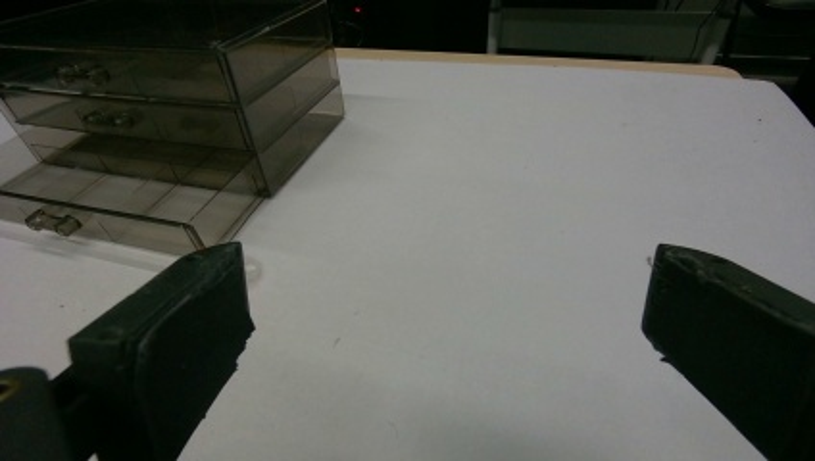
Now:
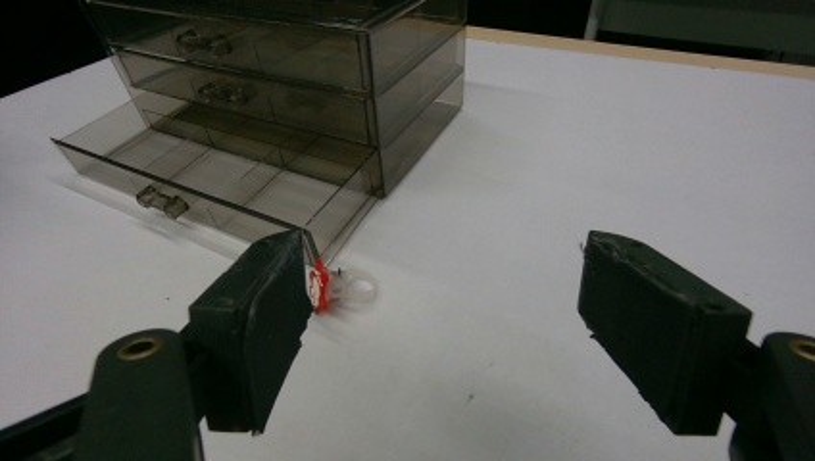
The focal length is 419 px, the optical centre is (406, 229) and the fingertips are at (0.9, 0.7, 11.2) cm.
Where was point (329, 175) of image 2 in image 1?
[219, 184]
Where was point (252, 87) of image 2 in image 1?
[137, 111]
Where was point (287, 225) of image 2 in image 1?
[172, 223]
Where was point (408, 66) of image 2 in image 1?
[274, 80]
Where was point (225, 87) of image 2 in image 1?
[111, 113]
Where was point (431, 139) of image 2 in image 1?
[315, 145]
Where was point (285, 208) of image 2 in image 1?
[176, 214]
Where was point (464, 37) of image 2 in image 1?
[334, 56]
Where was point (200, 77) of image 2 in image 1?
[88, 107]
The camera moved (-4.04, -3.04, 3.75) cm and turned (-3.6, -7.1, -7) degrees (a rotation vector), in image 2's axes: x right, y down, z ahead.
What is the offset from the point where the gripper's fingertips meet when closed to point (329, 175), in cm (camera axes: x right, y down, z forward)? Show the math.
Same point in image 1: (219, 184)
Lens distortion: small
Corrected for the turn = (219, 184) rotated by (3.6, 7.1, 7) degrees = (285, 141)
Parallax in x = 285 − 329 = -44 px
Pixels from centre = 285 − 406 = -121 px
Depth = (focal length × move right − pixels from centre × move ahead) ÷ parallax = (419 × (-4.04) − (-121) × 3.75) ÷ (-44) = (-1692.76 − (-453.75)) ÷ (-44) = -1239.01 ÷ (-44) = 28.2 cm
Right of the camera = (x − centre x) × depth ÷ focal length = (329 − 406) × 28.2 ÷ 419 = -5.2 cm
Down from the camera = (y − centre y) × depth ÷ focal length = (175 − 229) × 28.2 ÷ 419 = -3.6 cm
Offset = (right, down, depth) − fingertips = (-5.2, -3.6, 28.2) − (0.9, 0.7, 11.2) = (-6.1, -4.3, 17.0) cm
Between the fingers? no
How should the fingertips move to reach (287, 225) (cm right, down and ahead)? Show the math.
Same point in image 1: (172, 223)
Lens distortion: small
Corrected for the turn = (172, 223) rotated by (3.6, 7.1, 7) degrees = (239, 174)
Parallax in y = 174 − 225 = -51 px
Pixels from centre = 174 − 229 = -55 px
Depth = (focal length × move down − pixels from centre × move ahead) ÷ parallax = (419 × (-3.04) − (-55) × 3.75) ÷ (-51) = (-1273.76 − (-206.25)) ÷ (-51) = -1067.51 ÷ (-51) = 20.9 cm
Right of the camera = (x − centre x) × depth ÷ focal length = (287 − 406) × 20.9 ÷ 419 = -5.9 cm
Down from the camera = (y − centre y) × depth ÷ focal length = (225 − 229) × 20.9 ÷ 419 = -0.2 cm
Offset = (right, down, depth) − fingertips = (-5.9, -0.2, 20.9) − (0.9, 0.7, 11.2) = (-6.8, -0.9, 9.7) cm
Between the fingers? no
